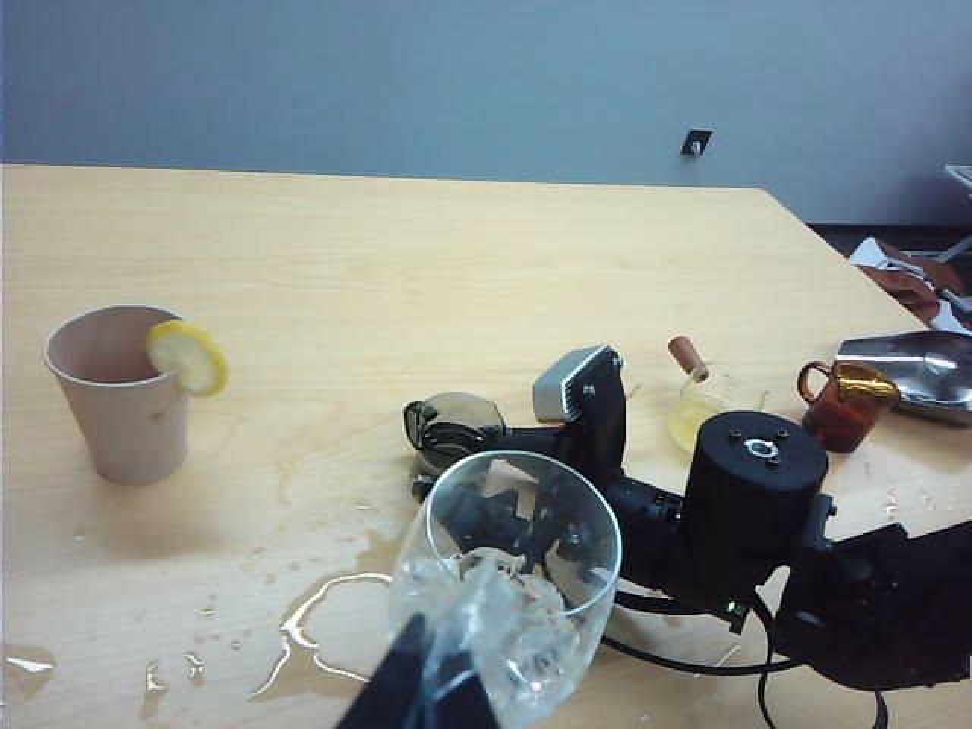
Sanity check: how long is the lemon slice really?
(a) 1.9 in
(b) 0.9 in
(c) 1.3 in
(a)
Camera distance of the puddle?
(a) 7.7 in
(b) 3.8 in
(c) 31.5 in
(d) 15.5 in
(d)
